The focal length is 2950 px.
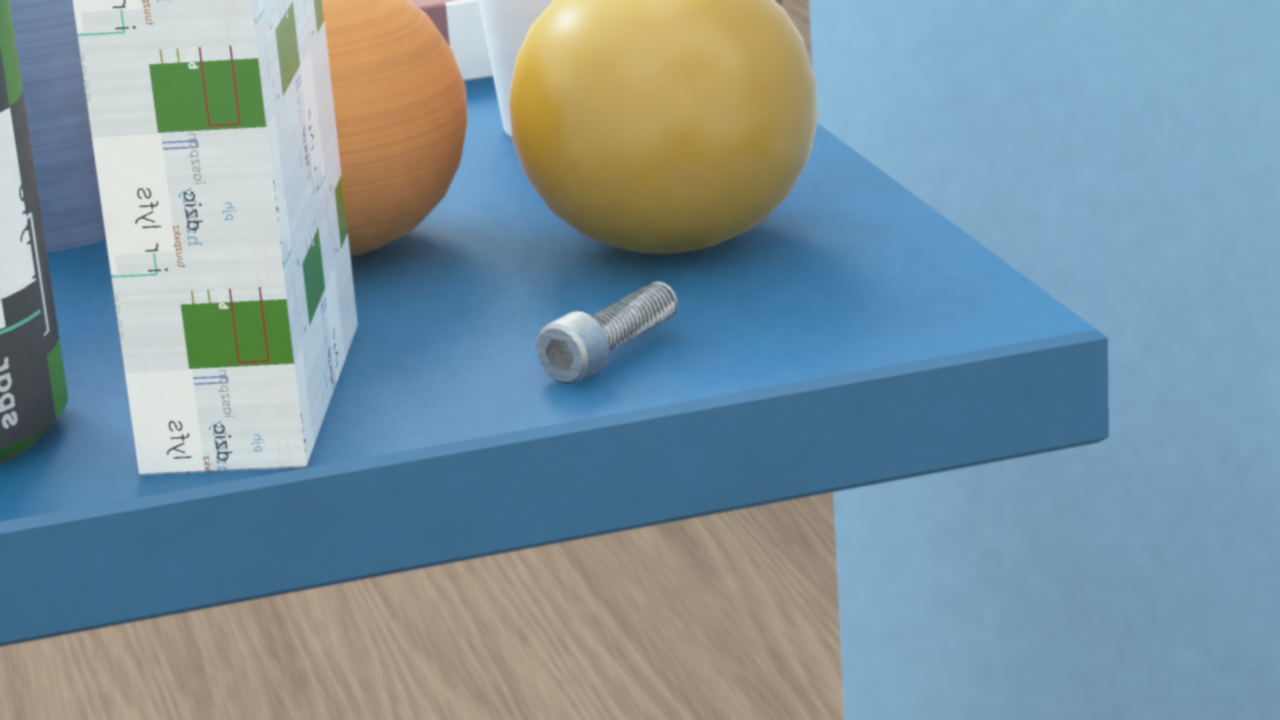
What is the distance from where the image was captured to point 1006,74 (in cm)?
123.8

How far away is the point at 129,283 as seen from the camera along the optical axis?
2.146ft

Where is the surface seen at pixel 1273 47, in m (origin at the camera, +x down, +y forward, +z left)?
(-0.106, 1.005, -0.216)

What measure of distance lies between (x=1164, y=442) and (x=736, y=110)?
44.2 centimetres

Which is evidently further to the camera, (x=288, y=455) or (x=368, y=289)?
(x=368, y=289)

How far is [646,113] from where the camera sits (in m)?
0.75

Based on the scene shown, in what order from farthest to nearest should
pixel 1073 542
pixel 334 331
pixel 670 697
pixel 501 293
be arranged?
pixel 670 697
pixel 1073 542
pixel 501 293
pixel 334 331

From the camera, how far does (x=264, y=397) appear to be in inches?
26.10

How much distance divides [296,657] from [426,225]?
1.18m

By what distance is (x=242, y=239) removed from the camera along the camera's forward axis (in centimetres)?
65.0

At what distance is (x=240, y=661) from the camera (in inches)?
77.52

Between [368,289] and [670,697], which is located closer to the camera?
[368,289]

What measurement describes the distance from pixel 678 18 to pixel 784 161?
4.7cm

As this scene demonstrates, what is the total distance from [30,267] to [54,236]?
0.15m

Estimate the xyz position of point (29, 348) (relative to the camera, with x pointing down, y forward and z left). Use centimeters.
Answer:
(-0.3, 67.9, 14.0)

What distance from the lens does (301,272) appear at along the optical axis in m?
0.68

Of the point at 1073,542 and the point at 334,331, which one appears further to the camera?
the point at 1073,542

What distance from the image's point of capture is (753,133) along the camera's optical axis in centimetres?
75.6

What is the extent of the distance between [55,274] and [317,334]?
0.482 feet

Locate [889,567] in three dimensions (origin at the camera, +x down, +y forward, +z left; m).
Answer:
(0.105, 1.495, -0.126)

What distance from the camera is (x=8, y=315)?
26.41 inches

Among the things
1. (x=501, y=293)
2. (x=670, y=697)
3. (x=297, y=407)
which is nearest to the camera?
(x=297, y=407)

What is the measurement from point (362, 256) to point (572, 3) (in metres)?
0.10
